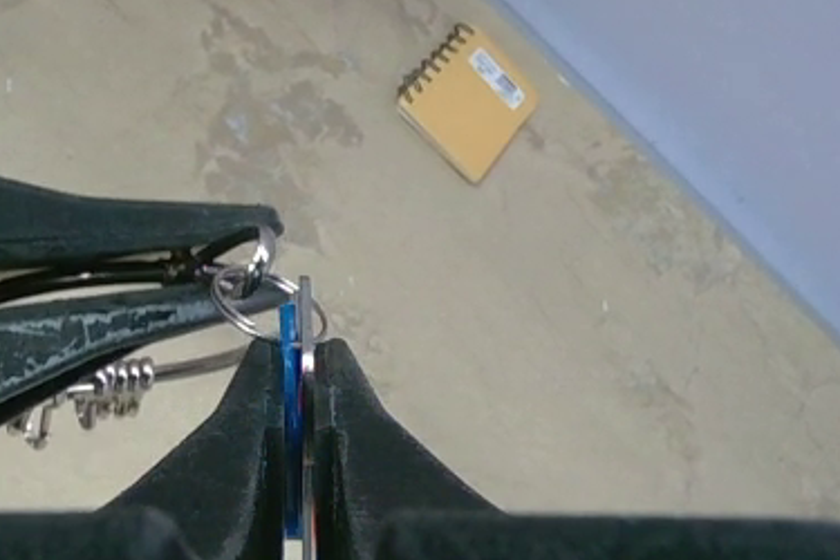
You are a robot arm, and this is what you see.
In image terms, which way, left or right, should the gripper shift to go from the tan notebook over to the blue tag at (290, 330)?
left
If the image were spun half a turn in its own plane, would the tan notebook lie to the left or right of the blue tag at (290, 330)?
left
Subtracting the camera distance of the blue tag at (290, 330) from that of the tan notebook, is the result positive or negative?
positive
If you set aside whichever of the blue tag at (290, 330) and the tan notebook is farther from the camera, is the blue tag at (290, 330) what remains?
yes
